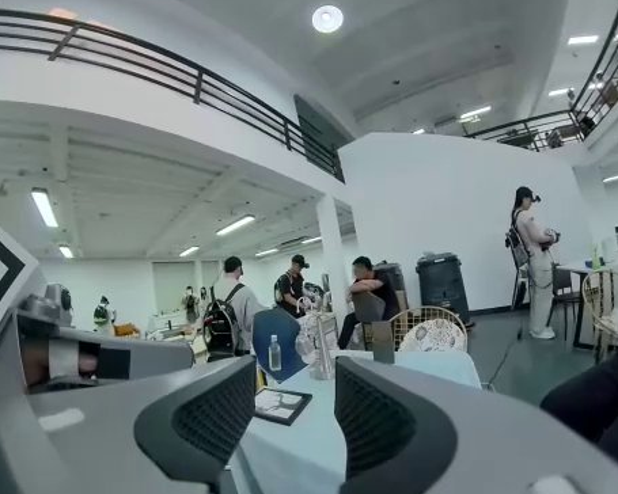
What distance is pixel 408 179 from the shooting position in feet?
10.840

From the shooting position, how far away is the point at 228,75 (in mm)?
2413

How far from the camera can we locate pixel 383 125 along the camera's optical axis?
617.2 centimetres

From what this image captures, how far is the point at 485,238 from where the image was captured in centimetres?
256.5

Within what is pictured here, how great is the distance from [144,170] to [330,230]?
8.977 ft

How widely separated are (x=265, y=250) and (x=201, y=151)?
4353 millimetres

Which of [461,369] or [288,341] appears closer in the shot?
[461,369]

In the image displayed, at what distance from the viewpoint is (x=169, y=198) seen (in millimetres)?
2840

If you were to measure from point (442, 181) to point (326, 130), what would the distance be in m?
3.754

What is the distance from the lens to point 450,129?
18.063 feet

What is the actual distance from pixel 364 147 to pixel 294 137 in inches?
57.24

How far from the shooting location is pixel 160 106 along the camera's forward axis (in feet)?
4.433

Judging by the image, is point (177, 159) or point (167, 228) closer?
point (177, 159)

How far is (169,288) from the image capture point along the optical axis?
216.23 inches

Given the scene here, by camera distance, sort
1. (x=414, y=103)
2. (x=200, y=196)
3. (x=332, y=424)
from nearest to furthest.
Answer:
(x=332, y=424) < (x=200, y=196) < (x=414, y=103)

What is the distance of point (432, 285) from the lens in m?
2.423

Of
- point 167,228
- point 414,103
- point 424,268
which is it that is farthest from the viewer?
point 414,103

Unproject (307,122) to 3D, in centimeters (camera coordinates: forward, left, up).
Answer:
(479.5, 0.7, 314.1)

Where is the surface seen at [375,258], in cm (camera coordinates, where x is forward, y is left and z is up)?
(355.6, -117.8, -19.7)

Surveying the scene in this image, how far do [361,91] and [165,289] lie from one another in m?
8.156

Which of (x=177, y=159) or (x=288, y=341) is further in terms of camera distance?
(x=177, y=159)

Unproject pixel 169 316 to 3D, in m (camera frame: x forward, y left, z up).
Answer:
(5.185, 4.187, -2.072)

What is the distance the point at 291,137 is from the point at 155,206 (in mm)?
2540
